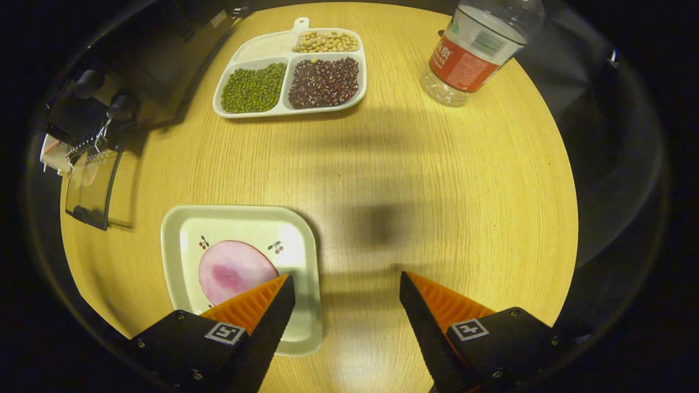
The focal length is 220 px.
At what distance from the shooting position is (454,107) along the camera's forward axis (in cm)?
19.2

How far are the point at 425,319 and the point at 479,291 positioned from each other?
0.375 feet

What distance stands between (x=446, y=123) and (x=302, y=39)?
20.3cm

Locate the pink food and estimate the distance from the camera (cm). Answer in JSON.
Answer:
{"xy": [228, 273], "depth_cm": 14.8}

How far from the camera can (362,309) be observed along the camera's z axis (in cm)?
15.6

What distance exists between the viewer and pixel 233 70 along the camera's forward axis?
174 mm

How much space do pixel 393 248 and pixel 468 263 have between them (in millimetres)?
77

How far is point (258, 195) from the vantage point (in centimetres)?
16.8

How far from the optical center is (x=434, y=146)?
0.601 feet

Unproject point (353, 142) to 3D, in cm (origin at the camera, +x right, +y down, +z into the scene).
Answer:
(0.4, -5.4, 18.0)

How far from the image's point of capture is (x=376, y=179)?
0.574 feet

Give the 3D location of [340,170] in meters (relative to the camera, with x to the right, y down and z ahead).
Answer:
(-0.007, -0.024, 0.175)

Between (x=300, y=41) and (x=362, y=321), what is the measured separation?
1.121 ft

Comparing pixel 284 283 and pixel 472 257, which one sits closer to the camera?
pixel 284 283

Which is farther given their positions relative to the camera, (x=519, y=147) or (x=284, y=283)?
(x=519, y=147)

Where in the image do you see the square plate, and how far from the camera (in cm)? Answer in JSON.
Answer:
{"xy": [299, 260], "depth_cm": 15.8}

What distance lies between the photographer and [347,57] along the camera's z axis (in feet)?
0.599

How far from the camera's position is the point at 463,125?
188 millimetres

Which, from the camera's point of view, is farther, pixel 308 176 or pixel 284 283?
pixel 308 176
